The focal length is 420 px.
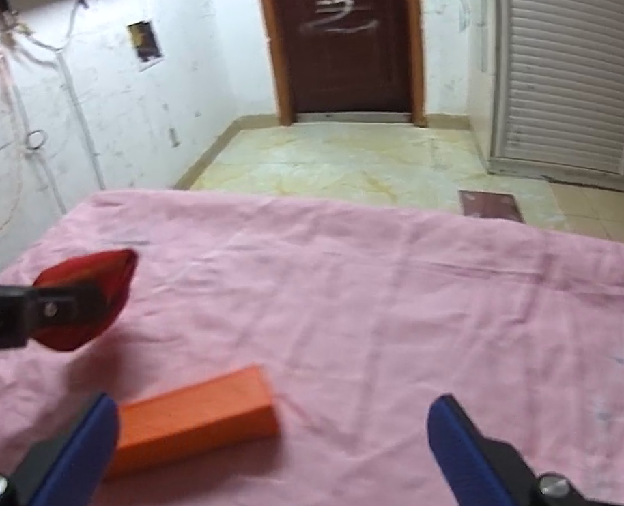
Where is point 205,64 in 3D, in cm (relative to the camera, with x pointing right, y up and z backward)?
(-57.2, 107.1, -214.2)

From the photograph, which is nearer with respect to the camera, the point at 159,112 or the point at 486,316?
the point at 486,316

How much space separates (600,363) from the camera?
0.587ft

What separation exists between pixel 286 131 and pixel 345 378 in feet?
7.99

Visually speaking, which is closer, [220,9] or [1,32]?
[1,32]

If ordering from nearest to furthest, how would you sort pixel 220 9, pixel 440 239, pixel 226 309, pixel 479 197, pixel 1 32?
pixel 226 309 < pixel 440 239 < pixel 1 32 < pixel 479 197 < pixel 220 9

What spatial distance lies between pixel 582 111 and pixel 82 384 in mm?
2105

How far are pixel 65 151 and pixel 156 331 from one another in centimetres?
126.3

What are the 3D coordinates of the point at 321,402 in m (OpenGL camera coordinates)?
(0.005, -0.068, -0.185)

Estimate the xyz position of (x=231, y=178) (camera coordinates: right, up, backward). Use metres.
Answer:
(-0.403, 0.383, -2.084)

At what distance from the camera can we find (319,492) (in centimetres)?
14.9

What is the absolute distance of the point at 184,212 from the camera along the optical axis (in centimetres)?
32.6

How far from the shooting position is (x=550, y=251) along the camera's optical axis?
238mm

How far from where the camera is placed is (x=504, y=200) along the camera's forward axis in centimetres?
171.1

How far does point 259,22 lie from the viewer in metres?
2.22

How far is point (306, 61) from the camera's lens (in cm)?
238.6

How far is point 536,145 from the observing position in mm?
1764

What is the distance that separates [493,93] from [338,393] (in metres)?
1.88

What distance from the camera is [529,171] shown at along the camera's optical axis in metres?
1.84

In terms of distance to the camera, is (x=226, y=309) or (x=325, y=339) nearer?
(x=325, y=339)

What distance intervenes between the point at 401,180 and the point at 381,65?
3.000 ft

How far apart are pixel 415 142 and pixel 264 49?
1049mm

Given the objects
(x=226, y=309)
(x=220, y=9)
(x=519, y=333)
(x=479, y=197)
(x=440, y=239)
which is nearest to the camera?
(x=519, y=333)
